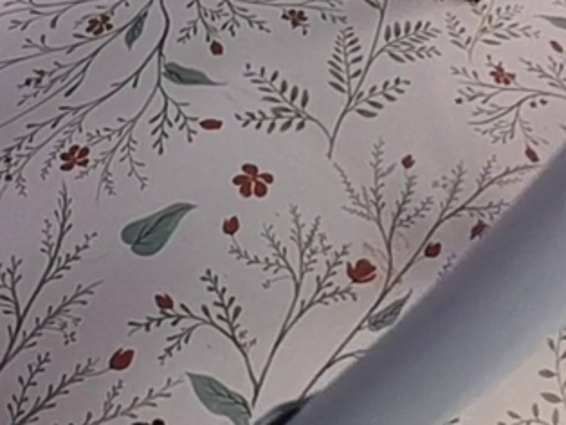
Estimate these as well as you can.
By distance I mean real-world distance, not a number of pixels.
The segment joining pixel (321,31) and pixel (246,314) has a length of 16 centimetres.
The segment joining pixel (334,200) and pixel (161,204) has a length of 7 centimetres.
The segment joining pixel (377,377) and pixel (71,274) has a length of 19 centimetres.
When pixel (246,314) and pixel (321,31) are compared by distance to the camera, the closer is pixel (246,314).
The distance from the camera to pixel (226,326) is 23 centimetres.
In this image, the depth of pixel (377,377) is roughly 7 centimetres.
The picture puts pixel (334,200) at a depth of 26 centimetres.
